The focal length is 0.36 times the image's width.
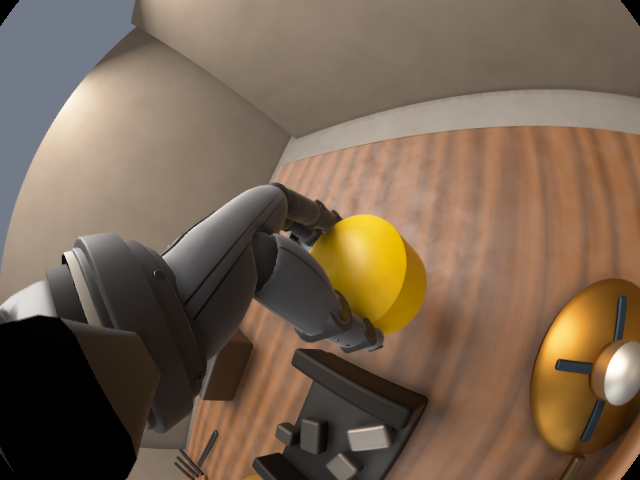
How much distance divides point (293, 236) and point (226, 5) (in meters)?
1.82

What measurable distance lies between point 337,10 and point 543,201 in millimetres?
1536

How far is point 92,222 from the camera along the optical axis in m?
1.26

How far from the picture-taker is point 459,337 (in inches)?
8.17

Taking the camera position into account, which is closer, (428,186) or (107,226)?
(428,186)

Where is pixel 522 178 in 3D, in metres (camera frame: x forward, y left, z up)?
(0.210, -0.260, 0.079)

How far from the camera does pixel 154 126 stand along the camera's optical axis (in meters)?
1.54

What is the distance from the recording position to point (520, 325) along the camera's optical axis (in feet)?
0.54

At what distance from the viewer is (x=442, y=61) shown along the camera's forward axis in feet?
3.33

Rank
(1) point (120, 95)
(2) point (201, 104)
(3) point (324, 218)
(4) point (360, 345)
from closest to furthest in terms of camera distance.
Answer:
1. (4) point (360, 345)
2. (3) point (324, 218)
3. (1) point (120, 95)
4. (2) point (201, 104)

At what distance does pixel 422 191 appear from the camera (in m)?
0.31

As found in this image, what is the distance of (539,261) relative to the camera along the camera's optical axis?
0.563 ft

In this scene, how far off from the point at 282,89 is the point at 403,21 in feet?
4.02

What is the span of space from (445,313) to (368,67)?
1.70 m

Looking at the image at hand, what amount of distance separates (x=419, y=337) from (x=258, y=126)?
2.60m

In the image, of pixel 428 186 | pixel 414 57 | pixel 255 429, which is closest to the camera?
pixel 428 186

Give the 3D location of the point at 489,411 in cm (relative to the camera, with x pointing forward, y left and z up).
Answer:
(14.7, -17.6, -17.8)

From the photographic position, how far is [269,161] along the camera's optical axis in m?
2.46

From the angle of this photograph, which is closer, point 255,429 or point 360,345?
point 360,345

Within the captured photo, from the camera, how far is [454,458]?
14.0 cm

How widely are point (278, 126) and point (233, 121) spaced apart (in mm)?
579

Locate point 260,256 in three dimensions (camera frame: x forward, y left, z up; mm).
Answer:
(84, 22, -6)

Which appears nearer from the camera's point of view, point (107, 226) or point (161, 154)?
point (107, 226)
